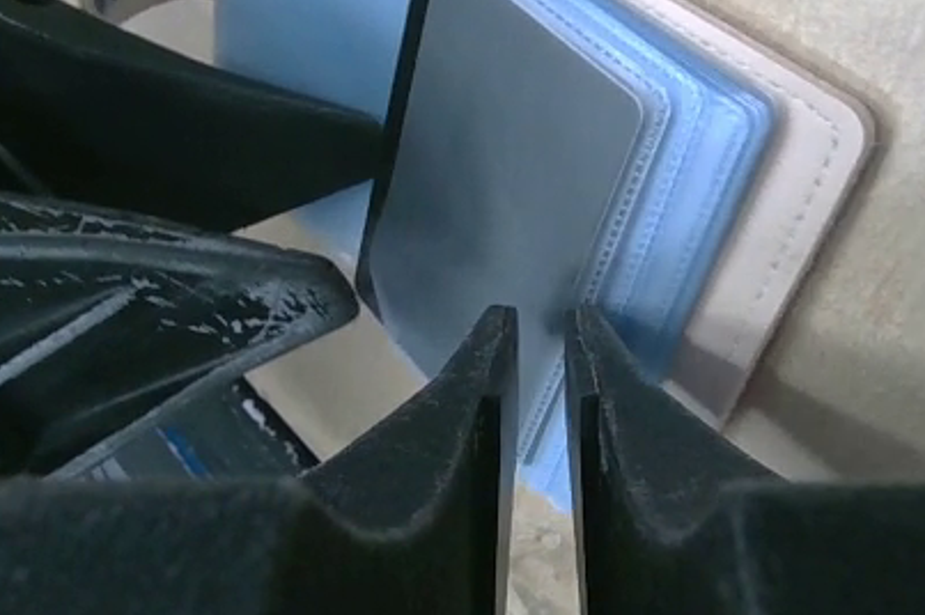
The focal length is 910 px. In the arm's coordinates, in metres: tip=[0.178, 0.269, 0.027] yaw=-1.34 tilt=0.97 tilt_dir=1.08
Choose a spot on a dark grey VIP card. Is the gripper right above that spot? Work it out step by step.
Dark grey VIP card: at (512, 134)
Where the gripper would land: (569, 313)
Gap right in the picture ≈ -0.015 m
Gap up in the picture ≈ 0.028 m
Picture right, in the arm's axes = (cos(yaw), sin(yaw)) = (cos(-1.34), sin(-1.34)) = (0.229, -0.973)
Picture up, in the arm's axes = (-sin(yaw), cos(yaw)) = (0.973, 0.229)
Move = gap right × picture right + gap up × picture up = -0.015 × (0.229, -0.973) + 0.028 × (0.973, 0.229) = (0.024, 0.021) m
Target = tip + move = (0.178, 0.269) + (0.024, 0.021) = (0.202, 0.290) m
Length of the move = √(0.024² + 0.021²) = 0.032 m
Lined up (within 0.02 m)? 0.032 ≥ 0.02, so no
